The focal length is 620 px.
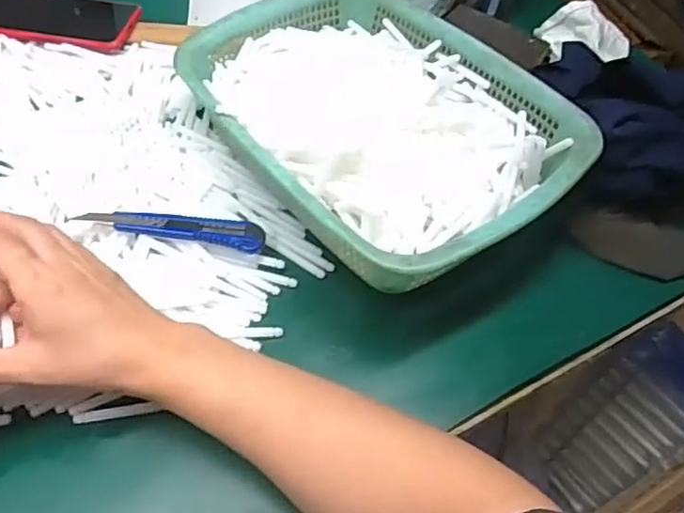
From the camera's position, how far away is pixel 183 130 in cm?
52.3

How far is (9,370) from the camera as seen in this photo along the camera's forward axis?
33.4cm

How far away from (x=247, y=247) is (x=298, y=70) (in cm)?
15.8

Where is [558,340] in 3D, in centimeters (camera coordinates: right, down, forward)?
(15.0, 5.7, 44.8)

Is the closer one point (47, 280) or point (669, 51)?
point (47, 280)

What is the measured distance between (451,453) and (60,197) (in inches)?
13.44

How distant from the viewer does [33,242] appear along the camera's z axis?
13.81 inches

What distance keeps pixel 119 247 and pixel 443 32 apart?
0.322 metres

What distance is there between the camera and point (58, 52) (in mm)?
562

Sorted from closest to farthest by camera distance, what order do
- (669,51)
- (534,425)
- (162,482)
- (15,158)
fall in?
(162,482) < (15,158) < (534,425) < (669,51)

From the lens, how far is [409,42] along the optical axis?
54.6 centimetres

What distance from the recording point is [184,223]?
451 mm

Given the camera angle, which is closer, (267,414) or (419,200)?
(267,414)

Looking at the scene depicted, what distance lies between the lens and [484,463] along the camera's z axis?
0.340 metres

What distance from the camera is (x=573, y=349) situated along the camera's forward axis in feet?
1.454

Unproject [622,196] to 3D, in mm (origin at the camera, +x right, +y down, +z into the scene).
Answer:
(209, -46, 476)

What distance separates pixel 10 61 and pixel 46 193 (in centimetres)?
17.1

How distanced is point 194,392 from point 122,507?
0.088m

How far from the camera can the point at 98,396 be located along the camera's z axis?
1.276 feet

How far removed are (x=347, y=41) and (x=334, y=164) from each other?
0.509ft

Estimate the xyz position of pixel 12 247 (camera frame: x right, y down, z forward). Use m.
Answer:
(-0.187, -0.005, 0.338)

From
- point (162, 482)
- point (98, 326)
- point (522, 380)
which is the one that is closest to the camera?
point (98, 326)

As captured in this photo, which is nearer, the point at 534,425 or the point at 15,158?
the point at 15,158
